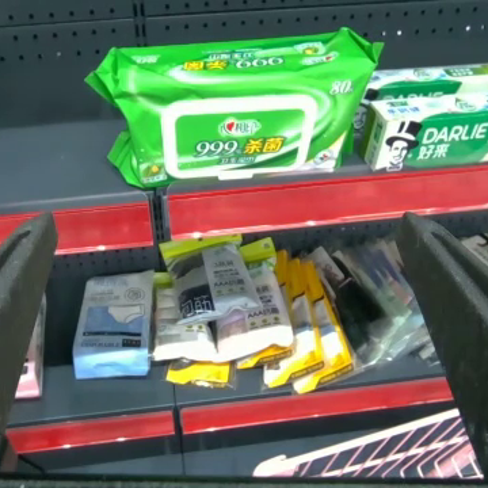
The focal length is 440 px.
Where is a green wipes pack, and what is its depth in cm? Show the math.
Location: (237, 107)
Edge pixels: (232, 42), (244, 176)
Apparent span = sqrt((244 - 232)^2 + (176 - 42)^2) = 135 px
Actual span ≈ 10.7 cm
Depth = focal length * actual span / apparent span = 440 * 10.7 / 135 = 34.9 cm
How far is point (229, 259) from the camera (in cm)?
76.5
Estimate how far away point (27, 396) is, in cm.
67.9
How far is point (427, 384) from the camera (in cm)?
79.7
